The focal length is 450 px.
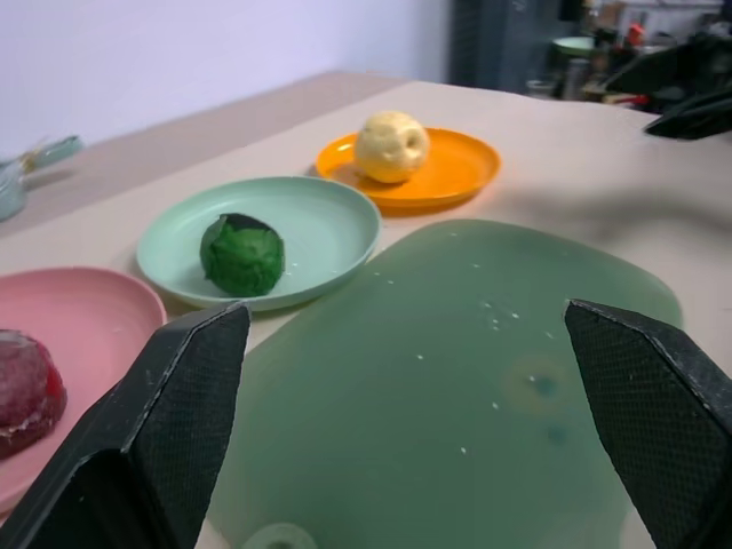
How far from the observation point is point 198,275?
334mm

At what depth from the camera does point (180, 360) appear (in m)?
0.068

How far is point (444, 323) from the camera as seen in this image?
0.953 ft

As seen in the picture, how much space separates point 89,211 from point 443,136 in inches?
15.47

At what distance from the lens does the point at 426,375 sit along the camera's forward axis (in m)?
0.254

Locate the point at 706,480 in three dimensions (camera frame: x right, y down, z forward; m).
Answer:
(0.046, 0.028, 0.060)

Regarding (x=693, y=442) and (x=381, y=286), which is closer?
(x=693, y=442)

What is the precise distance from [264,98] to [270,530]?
731 millimetres

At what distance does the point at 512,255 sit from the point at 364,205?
13.0cm

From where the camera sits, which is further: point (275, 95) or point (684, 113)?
point (275, 95)

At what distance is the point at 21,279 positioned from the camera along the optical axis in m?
0.309

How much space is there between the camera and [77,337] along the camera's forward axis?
281 mm

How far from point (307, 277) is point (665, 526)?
28.2cm

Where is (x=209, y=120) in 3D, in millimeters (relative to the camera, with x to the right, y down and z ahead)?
(-235, -237, 681)

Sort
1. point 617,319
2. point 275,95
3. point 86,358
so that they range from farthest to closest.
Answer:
1. point 275,95
2. point 86,358
3. point 617,319

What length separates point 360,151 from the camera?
439 mm

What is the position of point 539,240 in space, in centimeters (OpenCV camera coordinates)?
(14.3, -3.0, 36.9)

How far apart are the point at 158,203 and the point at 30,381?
0.273 metres

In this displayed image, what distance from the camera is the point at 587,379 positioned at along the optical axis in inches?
3.61

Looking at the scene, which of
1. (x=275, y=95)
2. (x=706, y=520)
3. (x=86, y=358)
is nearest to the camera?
(x=706, y=520)

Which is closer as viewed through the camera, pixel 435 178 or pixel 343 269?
pixel 343 269

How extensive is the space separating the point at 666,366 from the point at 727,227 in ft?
1.372

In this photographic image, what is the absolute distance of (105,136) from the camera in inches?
24.28
